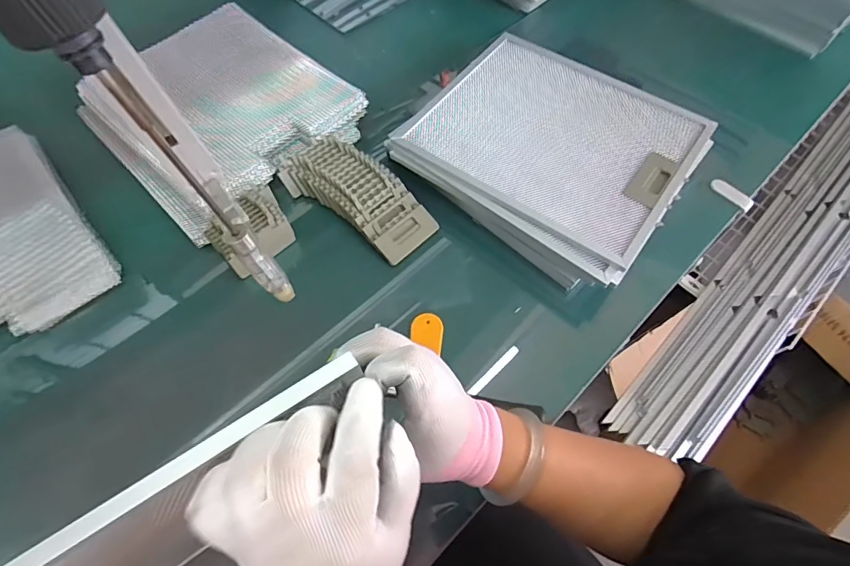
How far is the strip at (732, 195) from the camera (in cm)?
65.3
